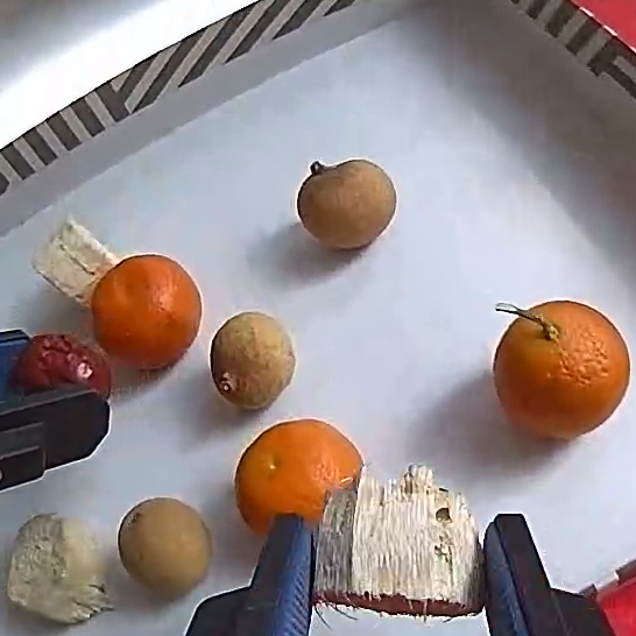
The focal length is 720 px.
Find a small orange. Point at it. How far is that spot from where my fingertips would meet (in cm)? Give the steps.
Where the fingertips would meet: at (389, 554), depth ≈ 12.9 cm
Small orange: at (563, 361), depth ≈ 15.4 cm
Ahead = object depth − fingertip depth = 15.4 − 12.9 = 2.5 cm
Right of the fingertips ≈ 3.8 cm
Down from the fingertips ≈ -3.5 cm
Straight-line distance = √(ahead² + right² + down²) = √(2.5² + 3.8² + (-3.5)²) = 5.7 cm
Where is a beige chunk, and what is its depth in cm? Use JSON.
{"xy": [58, 566], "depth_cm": 17.2}
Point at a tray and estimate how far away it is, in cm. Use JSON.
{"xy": [550, 167], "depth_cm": 21.6}
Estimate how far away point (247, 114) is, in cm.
25.9
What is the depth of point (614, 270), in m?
0.194
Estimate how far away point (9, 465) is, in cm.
13.8
